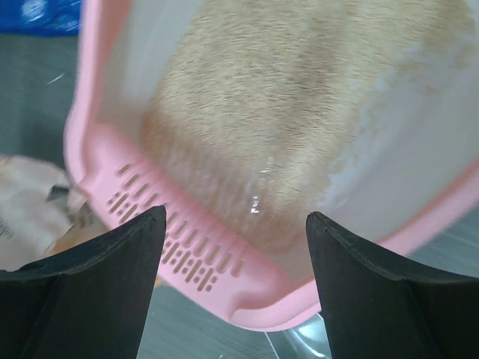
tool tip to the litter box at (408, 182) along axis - 78 millimeters
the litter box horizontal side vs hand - right
